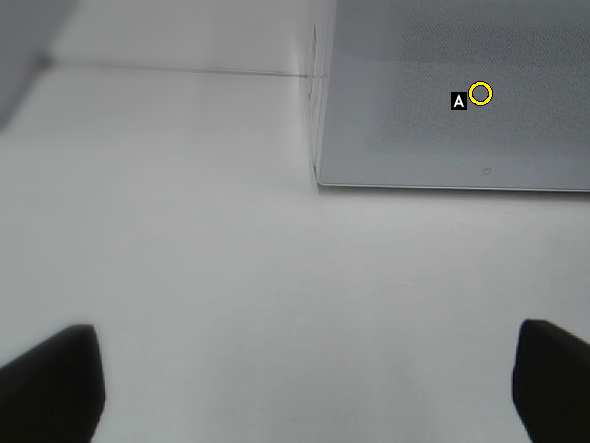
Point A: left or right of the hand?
Right.
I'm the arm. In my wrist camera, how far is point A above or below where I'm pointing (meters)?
0.020 meters up.
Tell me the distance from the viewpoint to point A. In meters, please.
About 0.462 meters.
